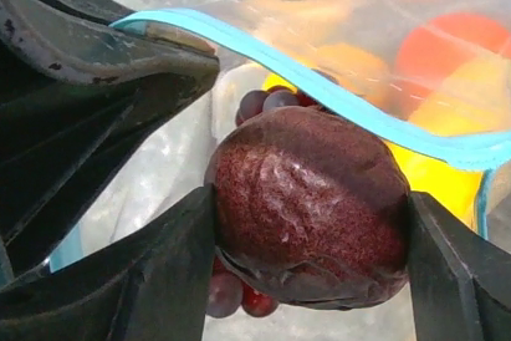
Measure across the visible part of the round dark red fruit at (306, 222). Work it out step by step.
Real size ≈ 5.3 cm
Edge pixels: (305, 305), (309, 108)
Apparent size = sqrt((309 - 305)^2 + (305 - 108)^2) = 197 px
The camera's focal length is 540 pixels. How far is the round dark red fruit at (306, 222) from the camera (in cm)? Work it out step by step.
Depth = focal length * real size / apparent size = 540 * 5.3 / 197 = 14.5 cm
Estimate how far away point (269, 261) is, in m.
0.137
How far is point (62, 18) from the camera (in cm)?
9.8
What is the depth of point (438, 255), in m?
0.102
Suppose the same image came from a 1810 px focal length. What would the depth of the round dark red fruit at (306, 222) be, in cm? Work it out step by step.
Depth = focal length * real size / apparent size = 1810 * 5.3 / 197 = 48.7 cm
